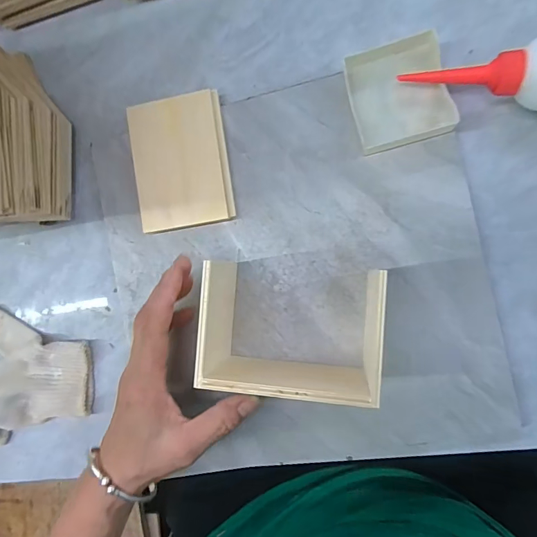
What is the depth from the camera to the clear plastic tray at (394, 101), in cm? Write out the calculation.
Opposite edges: (385, 44), (414, 142)
Real size across the line of sight: about 7.9 cm
Size in pixels = sqrt((414 - 385)^2 + (142 - 44)^2) = 102 px
Focal length: about 390 px
Depth = focal length * real size / size in pixels = 390 * 7.9 / 102 = 30.2 cm
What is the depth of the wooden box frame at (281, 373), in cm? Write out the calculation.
Opposite edges: (197, 333), (384, 333)
Real size across the line of sight: about 13.5 cm
Size in pixels = 384 - 197 = 187 px
Depth = focal length * real size / size in pixels = 390 * 13.5 / 187 = 28.2 cm
